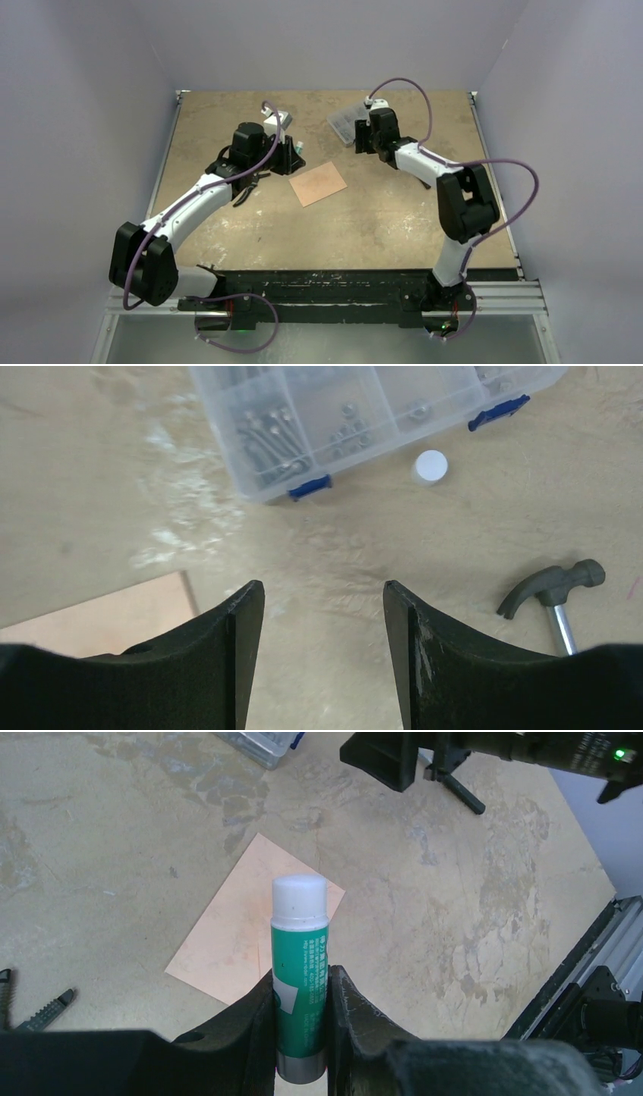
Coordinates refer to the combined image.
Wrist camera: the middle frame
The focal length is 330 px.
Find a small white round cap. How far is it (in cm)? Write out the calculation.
Location: (430, 466)
Edge pixels: (417, 457), (441, 478)
Apparent span = √((441 − 417)² + (478 − 457)²) = 32 px
True span ≈ 2.0 cm
Distance = focal length × true span ÷ apparent span = 330 × 2.0 ÷ 32 = 20.6 cm
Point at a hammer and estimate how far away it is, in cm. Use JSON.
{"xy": [557, 590], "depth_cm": 20.5}
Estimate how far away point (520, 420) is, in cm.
22.2
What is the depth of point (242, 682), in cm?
10.7
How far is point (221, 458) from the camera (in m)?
0.23
